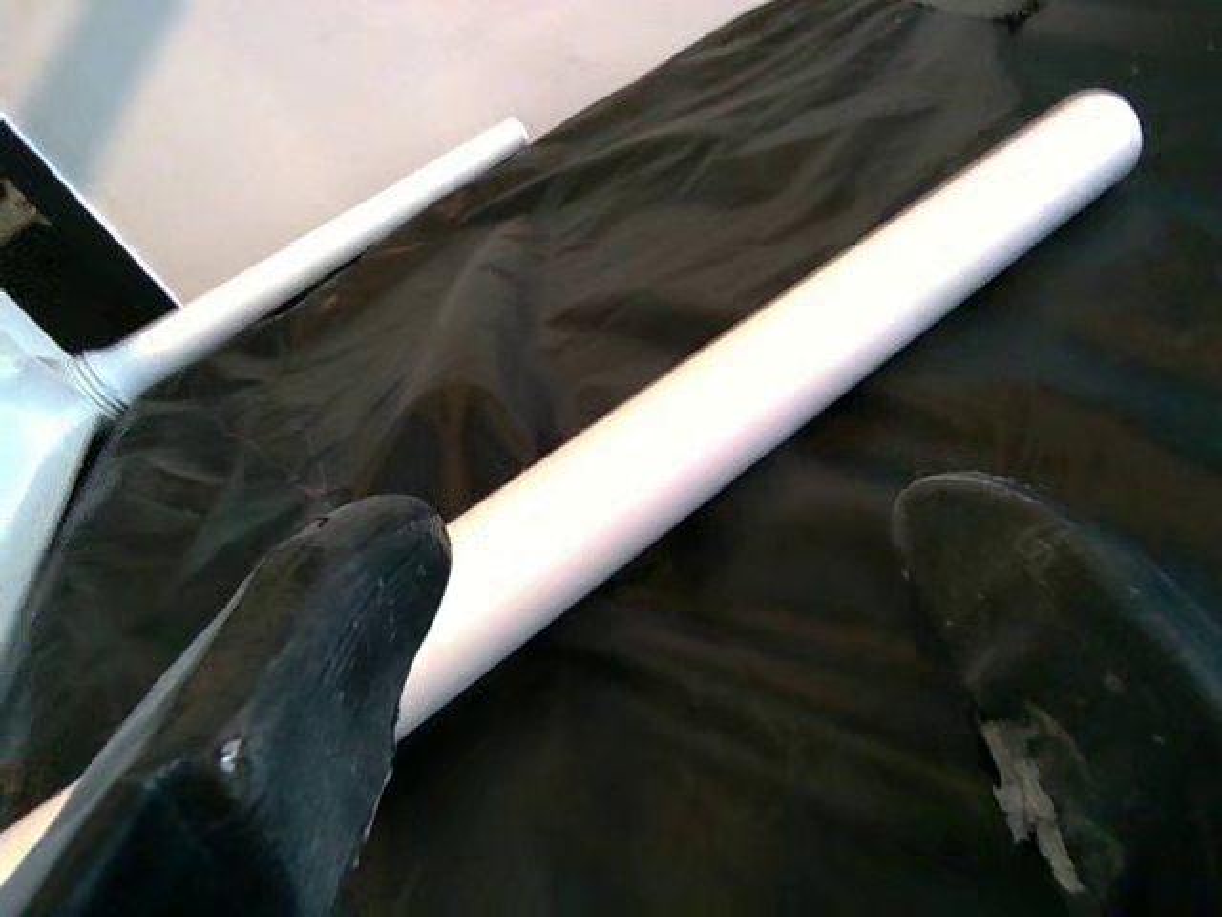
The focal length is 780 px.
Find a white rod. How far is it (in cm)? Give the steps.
Location: (184, 335)
Edges: (89, 389), (513, 153)
Size in pixels = sqrt((513 - 89)^2 + (389 - 153)^2) = 485 px
Actual size: about 33.9 cm
Depth = focal length * actual size / size in pixels = 780 * 33.9 / 485 = 54.5 cm
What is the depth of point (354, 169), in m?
0.608
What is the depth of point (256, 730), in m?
0.057
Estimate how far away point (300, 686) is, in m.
0.062
